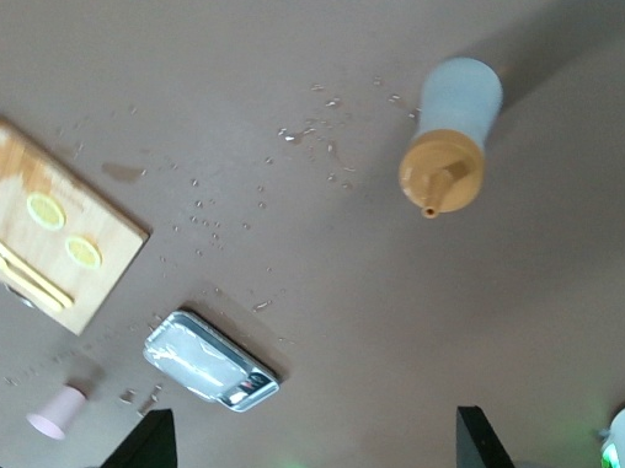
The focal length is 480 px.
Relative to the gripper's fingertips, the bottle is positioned 72 mm right, 89 mm up and 149 mm forward.
